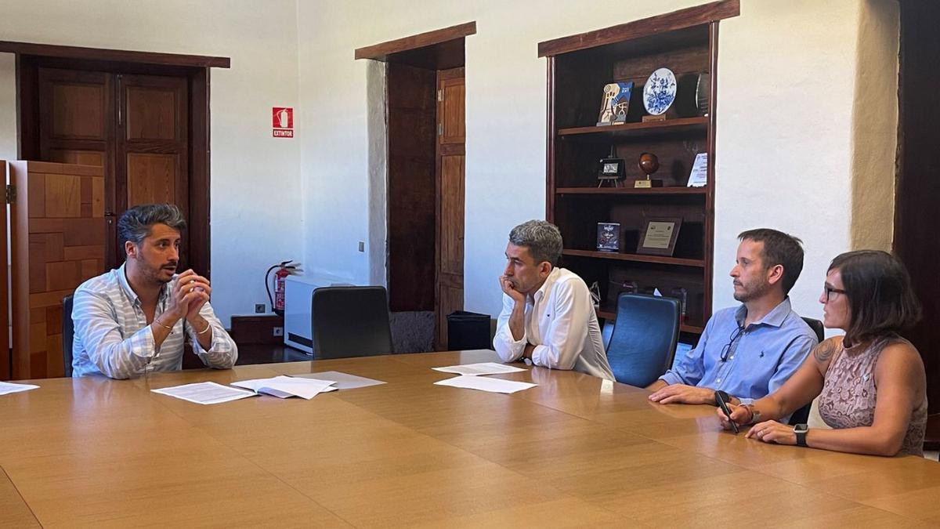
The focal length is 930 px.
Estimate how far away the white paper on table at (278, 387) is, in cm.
311.7
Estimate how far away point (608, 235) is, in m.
5.852
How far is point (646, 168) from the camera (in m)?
5.508
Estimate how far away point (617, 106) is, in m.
5.680
